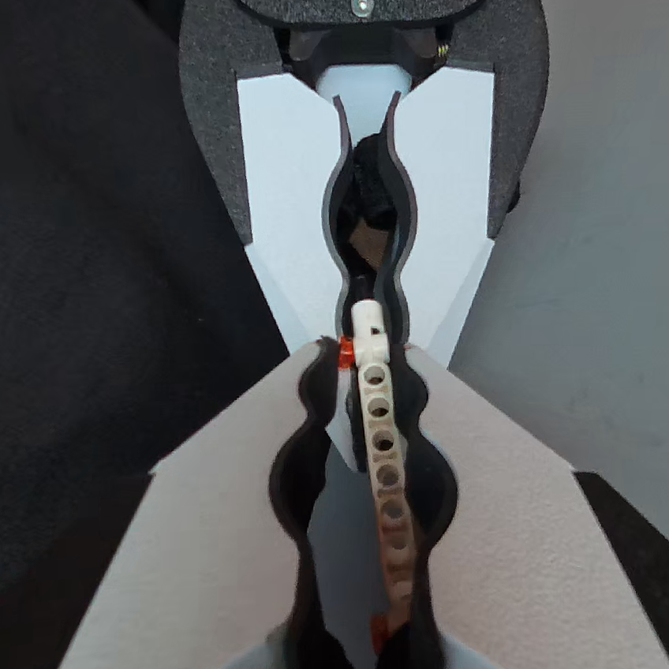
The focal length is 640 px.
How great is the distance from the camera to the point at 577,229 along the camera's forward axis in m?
0.194

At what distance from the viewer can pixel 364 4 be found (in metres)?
0.166

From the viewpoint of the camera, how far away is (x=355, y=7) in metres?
0.166

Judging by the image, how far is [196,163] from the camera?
276 mm

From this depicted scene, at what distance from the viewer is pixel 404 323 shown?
0.158 metres

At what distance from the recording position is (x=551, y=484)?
0.088 metres
